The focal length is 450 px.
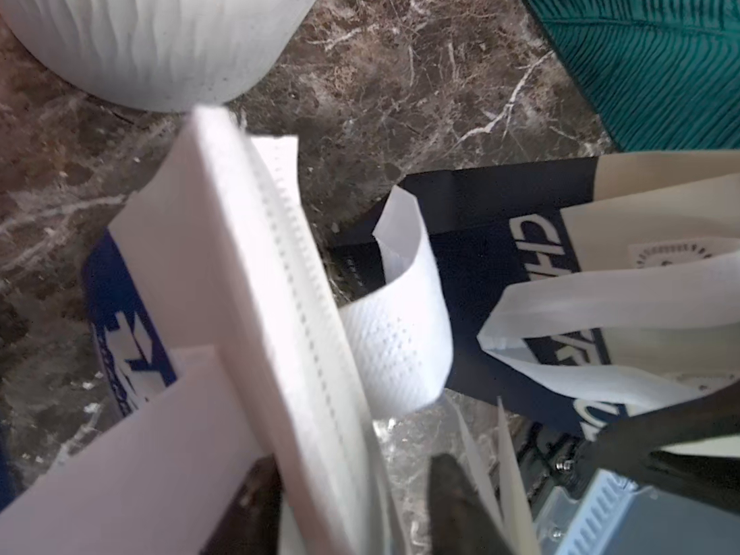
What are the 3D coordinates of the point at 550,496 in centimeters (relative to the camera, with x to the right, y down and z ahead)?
(15.9, 17.9, 43.8)

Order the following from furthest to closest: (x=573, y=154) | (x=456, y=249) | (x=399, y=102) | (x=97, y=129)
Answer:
(x=573, y=154), (x=399, y=102), (x=97, y=129), (x=456, y=249)

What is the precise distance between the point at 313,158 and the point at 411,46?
0.17 metres

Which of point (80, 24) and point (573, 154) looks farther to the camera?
point (573, 154)

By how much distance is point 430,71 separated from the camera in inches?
17.39

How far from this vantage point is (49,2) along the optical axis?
0.20 meters

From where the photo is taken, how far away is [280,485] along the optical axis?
92 mm

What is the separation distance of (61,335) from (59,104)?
0.477 ft

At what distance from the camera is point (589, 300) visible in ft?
0.65

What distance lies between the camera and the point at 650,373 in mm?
210

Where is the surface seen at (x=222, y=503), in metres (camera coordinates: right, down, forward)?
(-0.026, 0.037, 0.085)

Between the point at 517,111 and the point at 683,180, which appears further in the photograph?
the point at 517,111

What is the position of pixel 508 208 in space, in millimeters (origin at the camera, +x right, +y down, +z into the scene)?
(69, -34, 229)

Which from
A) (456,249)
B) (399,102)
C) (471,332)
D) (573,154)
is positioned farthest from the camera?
(573,154)

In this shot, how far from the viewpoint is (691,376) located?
0.657 feet

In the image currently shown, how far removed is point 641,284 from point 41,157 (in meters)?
0.34

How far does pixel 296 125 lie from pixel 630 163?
0.25 metres

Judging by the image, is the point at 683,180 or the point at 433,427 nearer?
the point at 683,180

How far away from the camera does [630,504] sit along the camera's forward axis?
48.0 cm

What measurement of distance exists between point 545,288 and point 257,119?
0.26 metres

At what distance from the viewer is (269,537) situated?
0.08 metres

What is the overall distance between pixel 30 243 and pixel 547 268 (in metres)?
0.30

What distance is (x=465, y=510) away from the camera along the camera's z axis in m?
0.08
